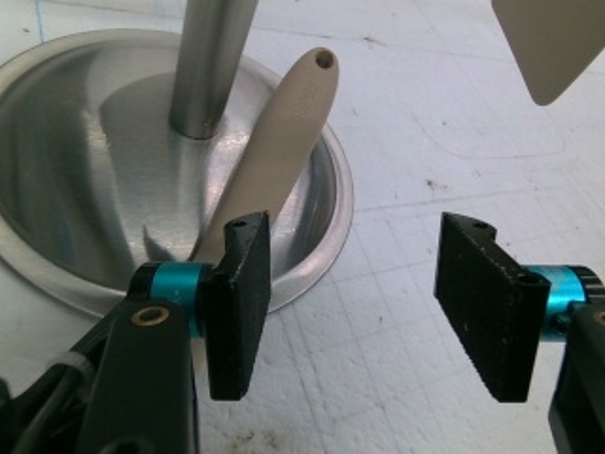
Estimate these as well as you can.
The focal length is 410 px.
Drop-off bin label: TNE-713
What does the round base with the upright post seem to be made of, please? It seems to be made of metal.
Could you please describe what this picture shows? A black two-jawed gripper with teal parts is held above a white, marked surface, near a beige handle resting on a round, shiny base with an upright post.
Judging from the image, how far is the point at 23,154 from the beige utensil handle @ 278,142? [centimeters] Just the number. 8.7
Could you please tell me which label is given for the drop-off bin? TNE-713
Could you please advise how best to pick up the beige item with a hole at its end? Grip it gently across its narrow sides.
